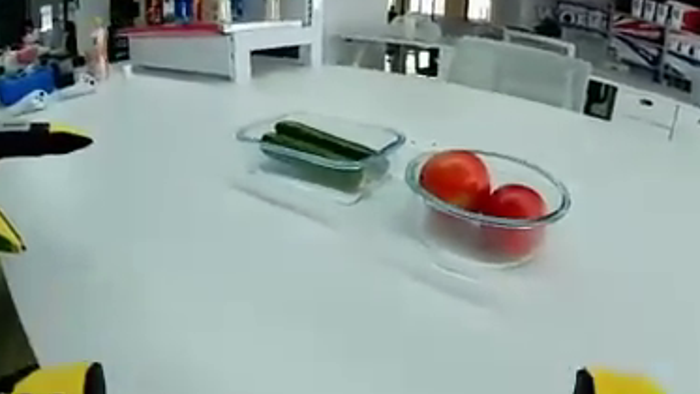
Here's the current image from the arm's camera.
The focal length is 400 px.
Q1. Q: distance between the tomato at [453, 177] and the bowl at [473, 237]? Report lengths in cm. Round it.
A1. About 7 cm, straight-line.

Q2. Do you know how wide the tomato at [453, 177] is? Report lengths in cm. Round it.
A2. I'd say 7 cm.

